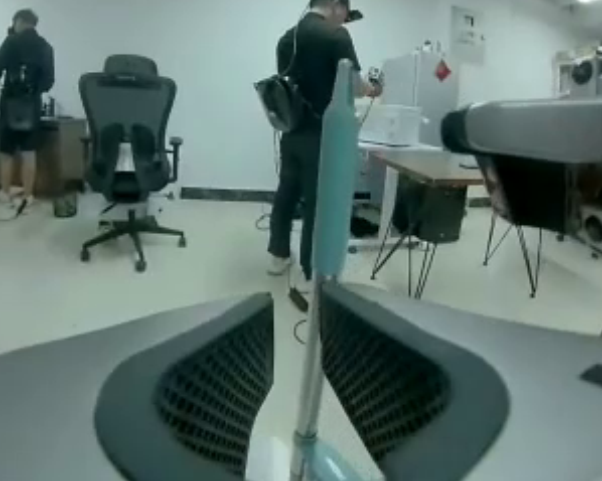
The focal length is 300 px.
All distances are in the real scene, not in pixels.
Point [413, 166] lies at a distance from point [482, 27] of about 8.6 ft.
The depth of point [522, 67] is 8.8 ft.
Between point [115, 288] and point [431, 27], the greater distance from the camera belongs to point [431, 27].
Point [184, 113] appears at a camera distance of 8.2 ft.
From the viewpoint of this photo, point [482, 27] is 8.0 ft away.
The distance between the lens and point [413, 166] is 4.3 ft.
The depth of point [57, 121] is 6.4 ft.
